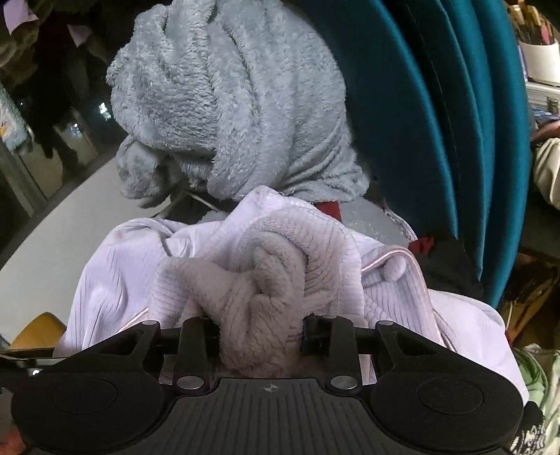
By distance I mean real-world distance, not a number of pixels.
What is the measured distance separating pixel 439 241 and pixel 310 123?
20.2 cm

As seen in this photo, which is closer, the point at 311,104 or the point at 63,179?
the point at 311,104

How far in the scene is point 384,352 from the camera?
0.071m

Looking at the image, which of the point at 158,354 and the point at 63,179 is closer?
the point at 158,354

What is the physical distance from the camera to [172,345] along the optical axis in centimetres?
8.1

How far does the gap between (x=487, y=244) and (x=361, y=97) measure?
24.7cm

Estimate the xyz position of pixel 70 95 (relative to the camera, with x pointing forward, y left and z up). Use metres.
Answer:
(0.992, 1.107, 0.842)

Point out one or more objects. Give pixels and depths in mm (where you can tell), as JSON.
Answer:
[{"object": "smooth white tabletop", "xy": [69, 223], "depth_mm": 1277}, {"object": "fluffy grey-blue fleece garment", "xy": [223, 105], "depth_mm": 165}, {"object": "pale lilac ribbed plush garment", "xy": [244, 265]}]

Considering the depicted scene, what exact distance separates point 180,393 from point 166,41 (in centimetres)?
21.4

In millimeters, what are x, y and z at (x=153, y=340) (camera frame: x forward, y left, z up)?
(75, 36, -31)

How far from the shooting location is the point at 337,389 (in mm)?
55

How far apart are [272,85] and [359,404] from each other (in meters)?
0.202

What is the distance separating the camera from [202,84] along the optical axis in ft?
0.513

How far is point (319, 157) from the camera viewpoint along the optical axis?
250 mm

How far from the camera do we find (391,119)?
20.1cm

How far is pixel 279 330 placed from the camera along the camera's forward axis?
0.092 metres

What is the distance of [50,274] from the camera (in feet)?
3.755

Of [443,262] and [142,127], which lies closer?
[142,127]
